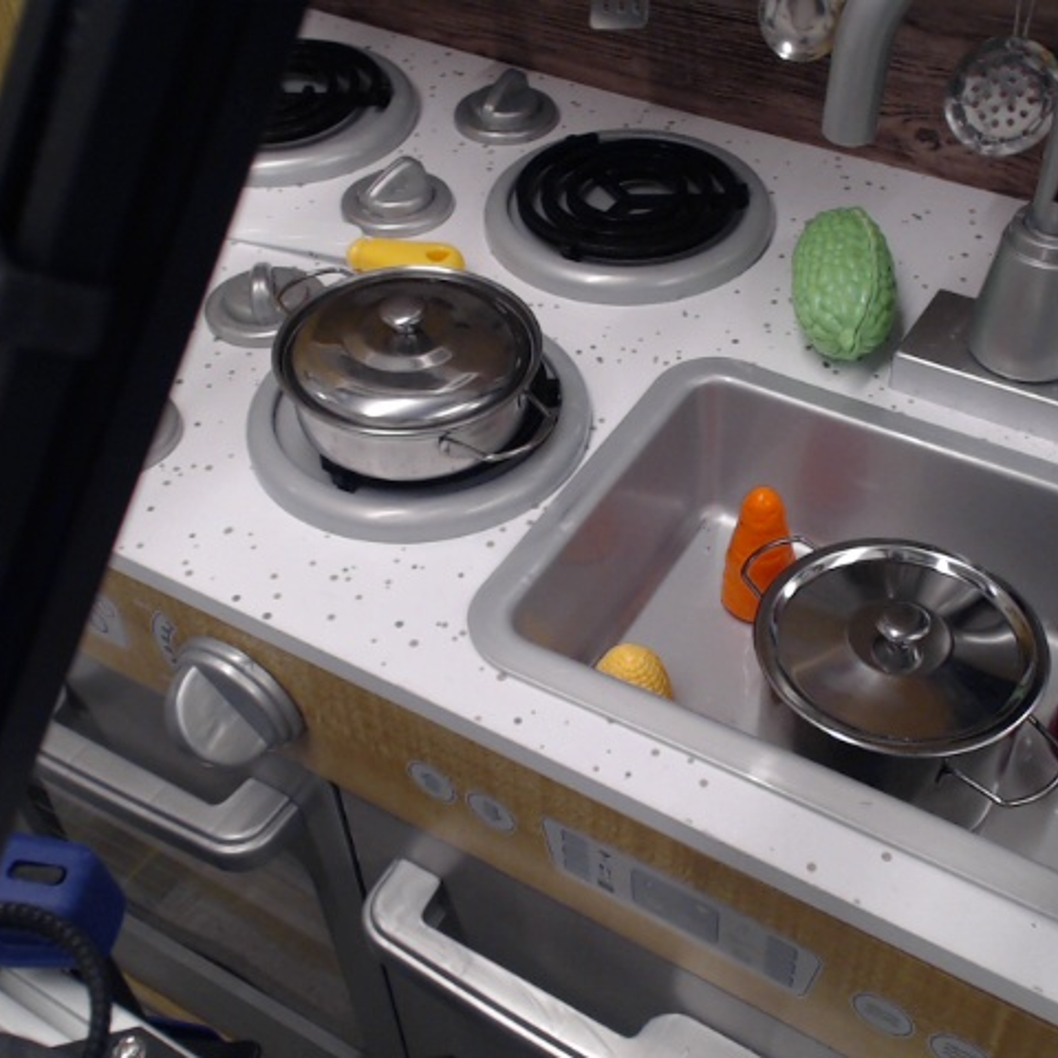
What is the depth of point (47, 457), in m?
0.154
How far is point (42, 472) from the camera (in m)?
0.154
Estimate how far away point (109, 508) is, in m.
0.163
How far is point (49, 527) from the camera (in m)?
0.159
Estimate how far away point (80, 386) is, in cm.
15.1
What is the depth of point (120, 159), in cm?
14.0
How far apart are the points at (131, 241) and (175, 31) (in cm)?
2.3
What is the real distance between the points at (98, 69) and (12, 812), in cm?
10.0
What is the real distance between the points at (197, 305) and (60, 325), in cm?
1.6
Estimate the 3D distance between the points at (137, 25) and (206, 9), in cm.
0.7
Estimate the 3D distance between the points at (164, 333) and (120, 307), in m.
0.007
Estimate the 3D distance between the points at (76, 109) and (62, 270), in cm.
1.7
